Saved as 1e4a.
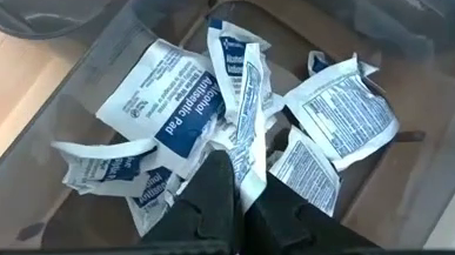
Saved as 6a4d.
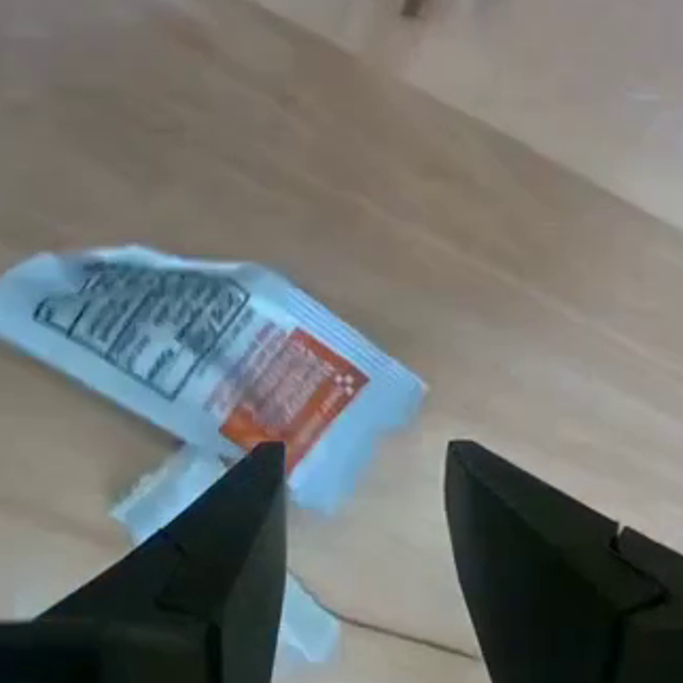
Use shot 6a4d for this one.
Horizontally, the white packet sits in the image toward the left.
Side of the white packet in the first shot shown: right.
